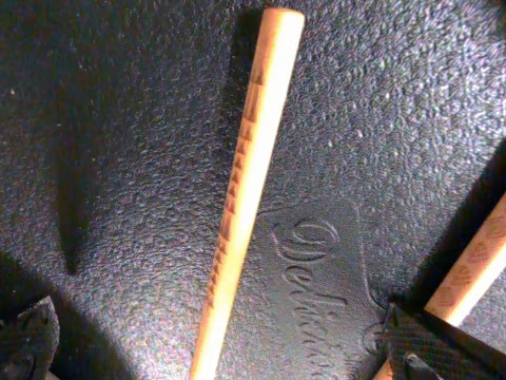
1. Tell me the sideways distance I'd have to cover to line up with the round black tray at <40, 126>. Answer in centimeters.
left: 4.4 cm
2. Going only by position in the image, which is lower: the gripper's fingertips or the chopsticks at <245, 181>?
the gripper's fingertips
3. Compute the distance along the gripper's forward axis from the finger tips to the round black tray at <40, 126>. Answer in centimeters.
roughly 1.1 cm
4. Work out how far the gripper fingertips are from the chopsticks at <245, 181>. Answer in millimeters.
roughly 41 mm
